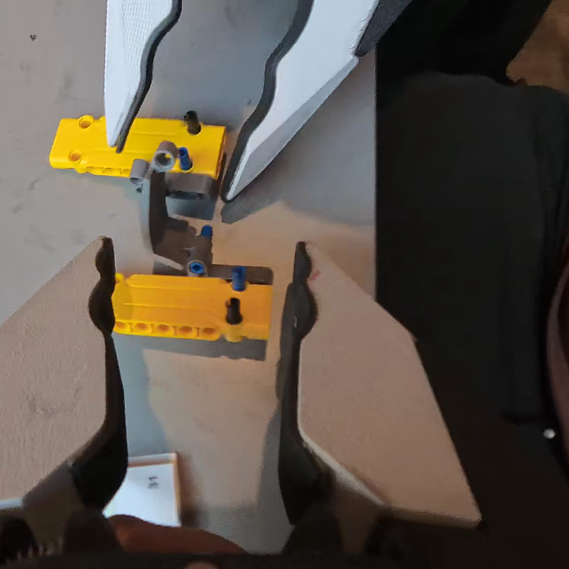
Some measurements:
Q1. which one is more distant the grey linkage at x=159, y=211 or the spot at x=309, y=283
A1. grey linkage at x=159, y=211

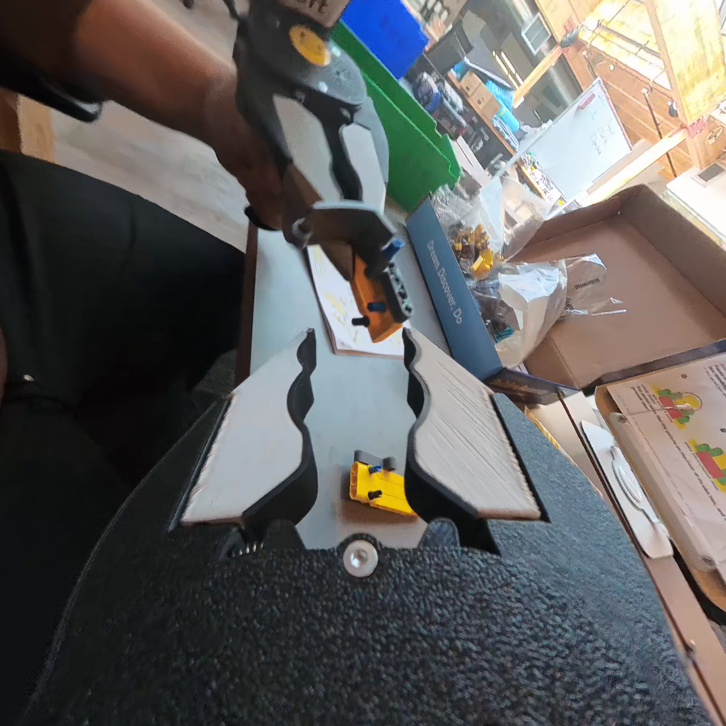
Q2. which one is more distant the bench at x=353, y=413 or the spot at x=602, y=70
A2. spot at x=602, y=70

